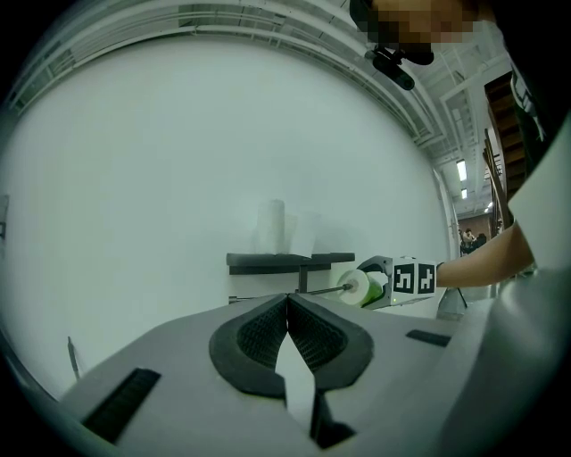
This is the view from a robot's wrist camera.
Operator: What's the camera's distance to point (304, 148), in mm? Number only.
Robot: 421
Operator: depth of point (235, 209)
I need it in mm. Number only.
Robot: 307
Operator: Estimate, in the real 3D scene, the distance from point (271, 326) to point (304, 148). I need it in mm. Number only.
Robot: 487
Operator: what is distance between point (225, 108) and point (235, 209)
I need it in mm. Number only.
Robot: 360
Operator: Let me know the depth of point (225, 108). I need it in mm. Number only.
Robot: 335
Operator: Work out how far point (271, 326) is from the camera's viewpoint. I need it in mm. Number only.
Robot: 81
